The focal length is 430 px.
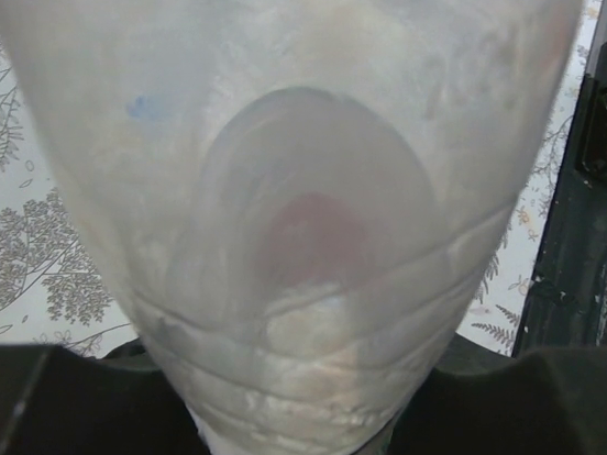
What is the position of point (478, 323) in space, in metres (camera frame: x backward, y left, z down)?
(-0.315, -0.130, 0.071)

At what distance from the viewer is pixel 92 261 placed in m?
0.262

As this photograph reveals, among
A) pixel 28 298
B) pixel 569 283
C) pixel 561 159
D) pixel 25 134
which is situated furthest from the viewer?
pixel 561 159

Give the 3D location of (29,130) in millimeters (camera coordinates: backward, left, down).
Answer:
(-279, 177, -63)

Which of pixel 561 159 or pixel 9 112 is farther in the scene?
pixel 561 159

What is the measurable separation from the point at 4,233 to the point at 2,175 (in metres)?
0.038

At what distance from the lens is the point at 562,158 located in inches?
15.60

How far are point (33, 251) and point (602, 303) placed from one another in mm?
423

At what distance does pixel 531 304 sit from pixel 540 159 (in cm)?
13.8

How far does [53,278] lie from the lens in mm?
254

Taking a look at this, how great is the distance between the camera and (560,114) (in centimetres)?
41.4

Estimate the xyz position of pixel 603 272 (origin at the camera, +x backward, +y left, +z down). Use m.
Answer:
(-0.365, -0.260, 0.039)

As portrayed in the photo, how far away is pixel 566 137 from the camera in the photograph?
408mm

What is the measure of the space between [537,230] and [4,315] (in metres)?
0.386

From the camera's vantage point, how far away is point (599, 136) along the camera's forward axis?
1.351ft

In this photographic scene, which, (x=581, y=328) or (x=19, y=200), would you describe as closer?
(x=19, y=200)

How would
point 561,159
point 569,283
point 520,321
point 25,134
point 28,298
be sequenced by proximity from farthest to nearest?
point 561,159
point 569,283
point 520,321
point 25,134
point 28,298

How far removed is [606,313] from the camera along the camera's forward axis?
349mm

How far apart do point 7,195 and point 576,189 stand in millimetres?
451

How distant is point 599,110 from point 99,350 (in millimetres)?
490

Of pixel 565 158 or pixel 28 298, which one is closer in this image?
pixel 28 298

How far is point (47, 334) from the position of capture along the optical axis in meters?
0.244

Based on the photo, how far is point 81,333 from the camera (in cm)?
24.9
